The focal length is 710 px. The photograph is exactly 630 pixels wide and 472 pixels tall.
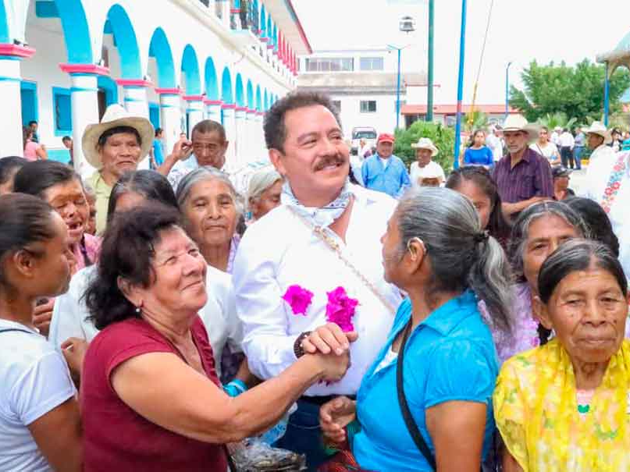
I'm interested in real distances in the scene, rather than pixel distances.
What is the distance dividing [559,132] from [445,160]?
14994 mm

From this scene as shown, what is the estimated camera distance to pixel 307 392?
2.45 meters

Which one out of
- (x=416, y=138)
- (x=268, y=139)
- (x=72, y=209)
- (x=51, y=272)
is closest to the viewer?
(x=51, y=272)

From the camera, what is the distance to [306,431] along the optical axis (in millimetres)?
2514

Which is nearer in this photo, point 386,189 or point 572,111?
point 386,189

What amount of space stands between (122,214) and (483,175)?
235 centimetres

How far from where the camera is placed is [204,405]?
1767mm

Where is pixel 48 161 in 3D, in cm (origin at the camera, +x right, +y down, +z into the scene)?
(-116, -33, 320)

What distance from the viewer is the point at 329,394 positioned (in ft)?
7.98

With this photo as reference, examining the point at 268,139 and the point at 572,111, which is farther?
the point at 572,111

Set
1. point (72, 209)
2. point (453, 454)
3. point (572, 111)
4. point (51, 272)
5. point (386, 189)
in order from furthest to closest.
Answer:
point (572, 111) > point (386, 189) > point (72, 209) > point (51, 272) > point (453, 454)

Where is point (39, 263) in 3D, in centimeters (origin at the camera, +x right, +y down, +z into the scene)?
(-79, 8, 211)

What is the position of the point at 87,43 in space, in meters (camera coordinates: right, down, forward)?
(-3.29, -2.81, 10.58)

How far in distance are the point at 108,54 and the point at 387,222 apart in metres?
16.5

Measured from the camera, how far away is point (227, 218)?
3.25m

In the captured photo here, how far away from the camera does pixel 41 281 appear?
2.12 meters

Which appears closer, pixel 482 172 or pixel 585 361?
pixel 585 361

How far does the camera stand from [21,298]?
6.92ft

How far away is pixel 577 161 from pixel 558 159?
11389mm

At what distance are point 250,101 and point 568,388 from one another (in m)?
29.1

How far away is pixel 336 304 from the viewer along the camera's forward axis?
230cm

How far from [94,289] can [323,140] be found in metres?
0.89

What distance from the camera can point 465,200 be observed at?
79.6 inches
